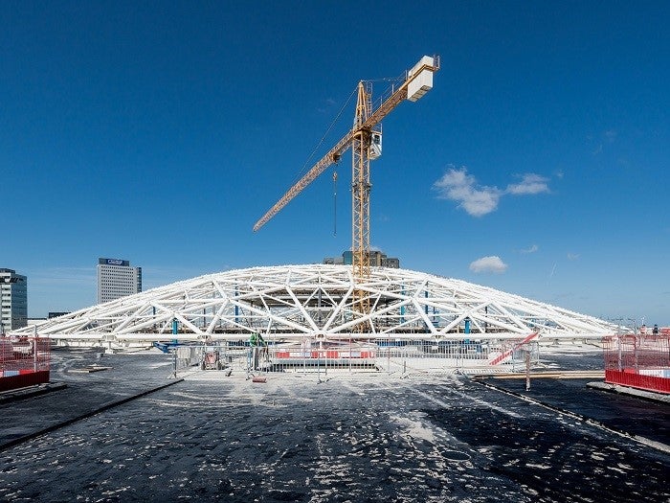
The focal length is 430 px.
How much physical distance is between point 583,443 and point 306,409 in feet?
22.6

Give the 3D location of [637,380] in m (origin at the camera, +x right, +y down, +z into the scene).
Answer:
(10.00, 4.26, 14.07)

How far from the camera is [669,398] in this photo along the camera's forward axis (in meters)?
12.3

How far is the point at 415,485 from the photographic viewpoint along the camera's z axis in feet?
21.5

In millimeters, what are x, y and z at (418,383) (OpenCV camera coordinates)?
(3330, 5252, 16953)

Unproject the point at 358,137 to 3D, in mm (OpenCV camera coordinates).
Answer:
(2700, -13114, 49094)

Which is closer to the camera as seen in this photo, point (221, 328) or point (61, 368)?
point (61, 368)

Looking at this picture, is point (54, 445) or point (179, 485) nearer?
point (179, 485)

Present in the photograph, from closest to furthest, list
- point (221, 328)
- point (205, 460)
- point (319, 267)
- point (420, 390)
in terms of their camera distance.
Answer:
point (205, 460), point (420, 390), point (221, 328), point (319, 267)

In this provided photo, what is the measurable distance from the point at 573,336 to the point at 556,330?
2501 mm

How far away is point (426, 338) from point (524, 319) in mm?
9509

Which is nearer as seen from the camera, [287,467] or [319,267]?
[287,467]

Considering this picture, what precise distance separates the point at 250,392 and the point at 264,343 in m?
9.32

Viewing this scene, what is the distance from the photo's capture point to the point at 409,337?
27.9 m

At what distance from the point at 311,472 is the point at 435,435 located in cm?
345

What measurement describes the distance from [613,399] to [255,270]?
32813 mm

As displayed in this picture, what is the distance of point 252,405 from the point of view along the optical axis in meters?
12.8

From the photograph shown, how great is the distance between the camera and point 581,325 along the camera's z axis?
1326 inches

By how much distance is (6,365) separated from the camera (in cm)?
1769

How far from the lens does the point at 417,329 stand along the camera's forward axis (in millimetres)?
37344

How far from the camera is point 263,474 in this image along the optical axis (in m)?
7.01

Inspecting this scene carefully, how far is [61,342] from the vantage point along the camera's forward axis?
3816 cm

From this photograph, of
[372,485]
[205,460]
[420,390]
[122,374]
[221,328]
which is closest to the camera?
[372,485]
